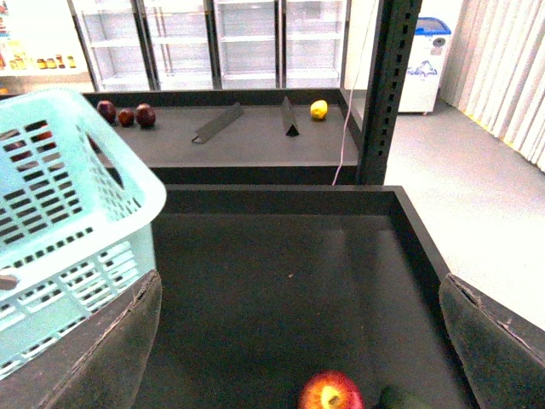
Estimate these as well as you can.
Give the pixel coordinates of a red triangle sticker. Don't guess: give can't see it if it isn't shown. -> can't see it
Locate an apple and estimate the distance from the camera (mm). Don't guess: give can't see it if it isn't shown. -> <330, 394>, 401 millimetres
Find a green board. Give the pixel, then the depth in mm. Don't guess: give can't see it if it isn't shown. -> can't see it
